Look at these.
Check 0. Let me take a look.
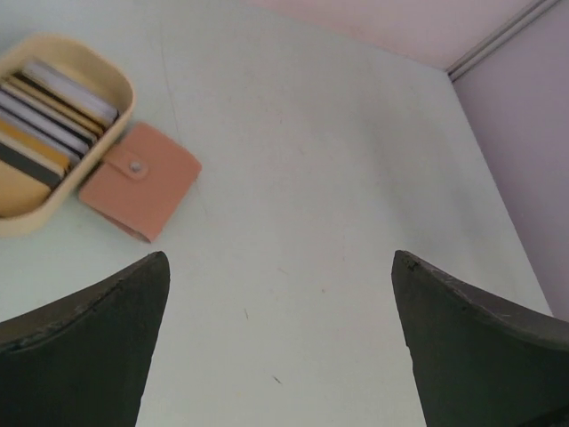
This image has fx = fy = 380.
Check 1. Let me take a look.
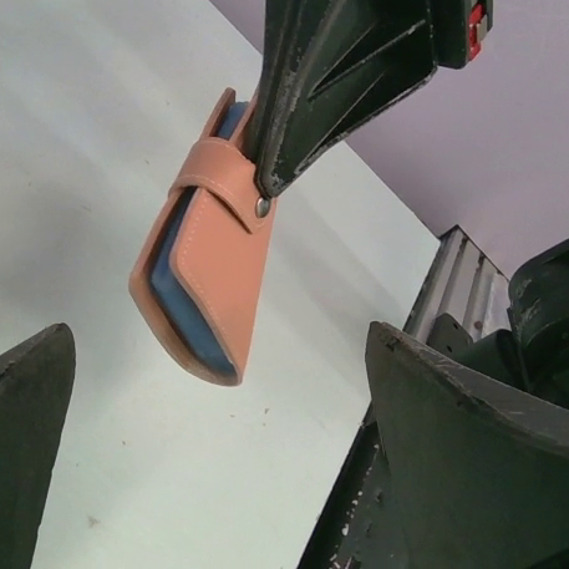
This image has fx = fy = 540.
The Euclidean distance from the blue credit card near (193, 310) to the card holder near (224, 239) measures 0.027 m.
